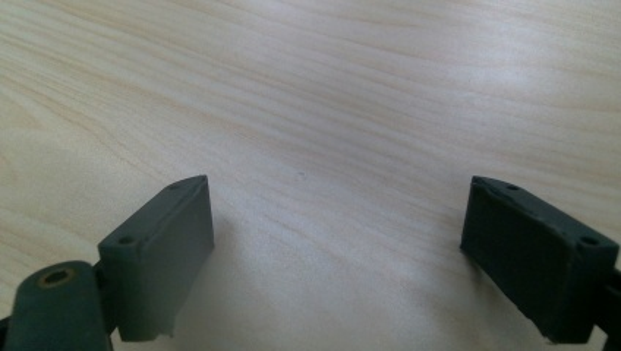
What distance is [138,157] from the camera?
11.7cm

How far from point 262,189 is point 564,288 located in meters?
0.08

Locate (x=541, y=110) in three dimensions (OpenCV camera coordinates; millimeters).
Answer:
(93, -26, 127)

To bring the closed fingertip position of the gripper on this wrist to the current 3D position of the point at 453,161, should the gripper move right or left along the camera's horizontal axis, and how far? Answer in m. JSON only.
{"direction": "right", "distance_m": 0.044}

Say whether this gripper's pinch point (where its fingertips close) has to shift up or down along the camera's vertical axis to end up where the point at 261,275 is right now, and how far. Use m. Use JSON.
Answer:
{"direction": "down", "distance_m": 0.024}

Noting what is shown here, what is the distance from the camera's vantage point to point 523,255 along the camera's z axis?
70 millimetres

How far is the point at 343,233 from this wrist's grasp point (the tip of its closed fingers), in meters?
0.02

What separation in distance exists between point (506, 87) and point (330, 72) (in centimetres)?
7.4

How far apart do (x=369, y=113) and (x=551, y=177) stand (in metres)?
0.07

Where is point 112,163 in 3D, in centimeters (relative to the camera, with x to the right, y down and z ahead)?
(-7.2, -0.4, 11.5)

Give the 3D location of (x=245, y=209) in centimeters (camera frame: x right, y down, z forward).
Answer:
(-2.2, 1.2, 10.7)

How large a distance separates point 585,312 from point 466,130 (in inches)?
2.94

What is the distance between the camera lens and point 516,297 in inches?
2.87

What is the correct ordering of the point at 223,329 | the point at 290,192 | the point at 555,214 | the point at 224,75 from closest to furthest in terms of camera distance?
the point at 555,214, the point at 223,329, the point at 290,192, the point at 224,75

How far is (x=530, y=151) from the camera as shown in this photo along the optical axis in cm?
11.8

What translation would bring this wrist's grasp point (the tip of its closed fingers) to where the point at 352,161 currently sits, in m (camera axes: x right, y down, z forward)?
(0.007, -0.011, 0.003)

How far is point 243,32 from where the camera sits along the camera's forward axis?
14.9cm

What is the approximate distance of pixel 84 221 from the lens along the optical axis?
10.5 centimetres

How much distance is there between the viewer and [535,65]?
0.458 feet

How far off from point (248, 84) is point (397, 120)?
0.06 m

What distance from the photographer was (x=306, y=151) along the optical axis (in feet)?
0.39

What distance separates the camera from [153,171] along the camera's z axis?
114 mm

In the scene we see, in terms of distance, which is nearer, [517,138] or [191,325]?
[191,325]

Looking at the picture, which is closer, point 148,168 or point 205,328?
point 205,328

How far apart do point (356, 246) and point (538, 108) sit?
0.314 feet

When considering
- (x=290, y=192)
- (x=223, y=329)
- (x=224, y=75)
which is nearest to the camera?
(x=223, y=329)

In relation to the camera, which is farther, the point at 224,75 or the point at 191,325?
the point at 224,75
